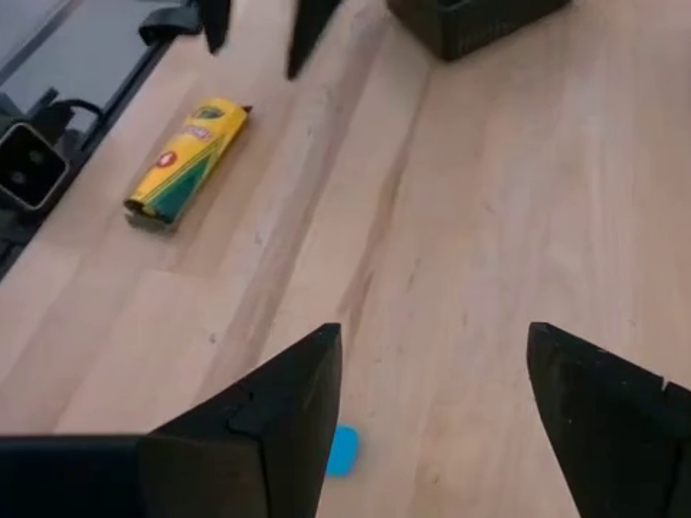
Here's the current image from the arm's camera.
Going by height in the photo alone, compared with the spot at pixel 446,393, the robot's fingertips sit higher.
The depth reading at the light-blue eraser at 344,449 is 21.3 cm.
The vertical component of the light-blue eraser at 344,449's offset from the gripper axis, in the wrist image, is 9.9 cm down.
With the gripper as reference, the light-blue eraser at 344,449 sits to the left.
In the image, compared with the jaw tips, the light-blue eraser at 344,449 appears lower.
